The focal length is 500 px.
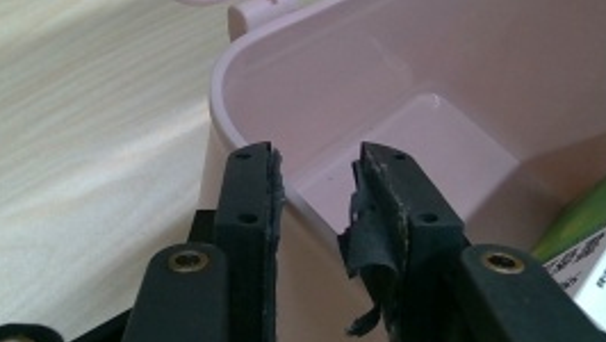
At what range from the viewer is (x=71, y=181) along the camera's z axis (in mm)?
229

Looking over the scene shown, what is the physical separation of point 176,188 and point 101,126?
0.171ft

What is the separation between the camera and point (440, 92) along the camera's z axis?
0.320 metres

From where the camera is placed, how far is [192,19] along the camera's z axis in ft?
1.010

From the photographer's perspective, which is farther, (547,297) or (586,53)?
(586,53)

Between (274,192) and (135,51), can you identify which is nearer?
(274,192)

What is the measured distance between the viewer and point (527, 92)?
284 mm

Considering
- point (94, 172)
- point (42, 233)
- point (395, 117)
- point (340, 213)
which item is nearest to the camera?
point (42, 233)

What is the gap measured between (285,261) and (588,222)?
169 millimetres

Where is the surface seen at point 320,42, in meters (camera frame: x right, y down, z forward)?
(0.005, -0.042, 0.160)

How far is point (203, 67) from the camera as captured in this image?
28.9 cm

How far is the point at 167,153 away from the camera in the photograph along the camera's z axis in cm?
25.1

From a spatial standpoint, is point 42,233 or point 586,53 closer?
point 42,233

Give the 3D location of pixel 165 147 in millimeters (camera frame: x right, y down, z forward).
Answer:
(-72, -12, 253)

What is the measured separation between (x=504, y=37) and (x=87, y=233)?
23.7 centimetres

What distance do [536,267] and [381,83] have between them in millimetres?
186

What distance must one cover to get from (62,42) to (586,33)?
27.6 centimetres

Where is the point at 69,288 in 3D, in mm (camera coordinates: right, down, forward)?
(-99, 49, 203)

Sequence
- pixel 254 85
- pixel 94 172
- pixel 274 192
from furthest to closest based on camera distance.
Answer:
pixel 94 172, pixel 254 85, pixel 274 192

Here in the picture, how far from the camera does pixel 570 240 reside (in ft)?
0.706

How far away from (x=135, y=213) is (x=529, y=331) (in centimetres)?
20.0

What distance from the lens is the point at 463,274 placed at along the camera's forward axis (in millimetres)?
72

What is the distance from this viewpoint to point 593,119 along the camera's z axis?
26.5 centimetres
